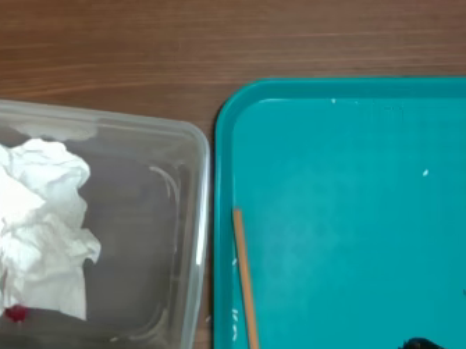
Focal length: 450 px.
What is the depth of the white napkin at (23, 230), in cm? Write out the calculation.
True span ≈ 12.7 cm
Edge pixels: (23, 143), (23, 306)
Span in the image = 306 - 143 = 163 px
Depth = focal length × true span / span in the image = 450 × 12.7 / 163 = 35.1 cm
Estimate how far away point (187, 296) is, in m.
0.294
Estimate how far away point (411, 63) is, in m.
0.396
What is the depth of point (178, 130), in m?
0.293
